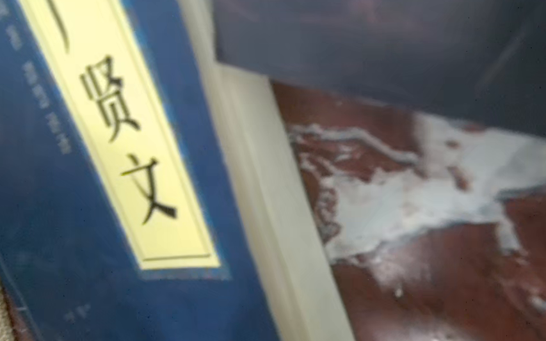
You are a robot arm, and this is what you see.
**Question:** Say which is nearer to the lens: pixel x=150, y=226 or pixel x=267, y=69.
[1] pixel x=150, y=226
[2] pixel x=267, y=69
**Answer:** [2]

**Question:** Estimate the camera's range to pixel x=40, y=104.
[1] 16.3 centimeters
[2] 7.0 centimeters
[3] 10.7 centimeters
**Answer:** [3]

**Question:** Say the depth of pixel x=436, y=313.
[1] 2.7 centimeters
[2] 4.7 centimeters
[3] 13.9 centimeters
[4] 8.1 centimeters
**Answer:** [4]

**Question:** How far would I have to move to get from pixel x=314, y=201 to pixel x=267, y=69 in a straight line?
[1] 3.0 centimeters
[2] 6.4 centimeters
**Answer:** [1]

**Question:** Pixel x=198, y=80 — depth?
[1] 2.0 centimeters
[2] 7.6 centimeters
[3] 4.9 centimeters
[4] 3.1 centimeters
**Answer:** [2]

